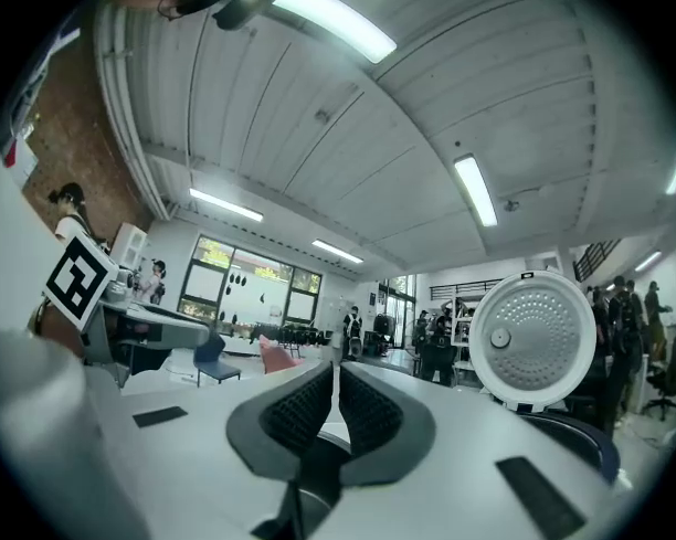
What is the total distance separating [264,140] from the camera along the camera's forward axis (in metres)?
1.55

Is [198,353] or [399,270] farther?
[399,270]

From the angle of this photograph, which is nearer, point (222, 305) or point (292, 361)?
point (292, 361)

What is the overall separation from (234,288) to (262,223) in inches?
68.82

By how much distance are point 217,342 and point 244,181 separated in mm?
2204

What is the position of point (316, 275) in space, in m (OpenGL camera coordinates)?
(-0.656, -0.168, -5.020)

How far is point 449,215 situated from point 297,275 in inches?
152.93

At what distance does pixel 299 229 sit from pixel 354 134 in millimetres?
2158

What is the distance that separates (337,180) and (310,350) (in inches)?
137.97

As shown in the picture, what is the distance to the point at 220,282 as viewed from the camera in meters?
3.49

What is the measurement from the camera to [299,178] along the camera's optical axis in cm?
209.2

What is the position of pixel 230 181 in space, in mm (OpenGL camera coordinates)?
(-1519, 1270, -1984)

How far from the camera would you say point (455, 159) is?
114.1cm

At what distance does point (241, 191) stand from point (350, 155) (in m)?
1.74

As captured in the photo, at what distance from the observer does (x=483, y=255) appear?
9.040ft

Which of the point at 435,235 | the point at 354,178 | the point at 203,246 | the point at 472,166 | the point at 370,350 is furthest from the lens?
the point at 370,350

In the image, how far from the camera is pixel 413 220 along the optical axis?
2548mm

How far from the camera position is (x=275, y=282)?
4.30m

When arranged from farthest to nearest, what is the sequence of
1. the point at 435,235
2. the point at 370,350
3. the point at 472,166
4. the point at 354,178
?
the point at 370,350 > the point at 435,235 > the point at 354,178 > the point at 472,166

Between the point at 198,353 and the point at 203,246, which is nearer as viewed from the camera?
the point at 198,353

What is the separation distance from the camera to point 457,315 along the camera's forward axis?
8.482ft

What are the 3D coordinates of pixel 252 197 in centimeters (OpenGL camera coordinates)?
(-135.3, 117.0, -237.7)

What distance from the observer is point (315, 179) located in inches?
82.03
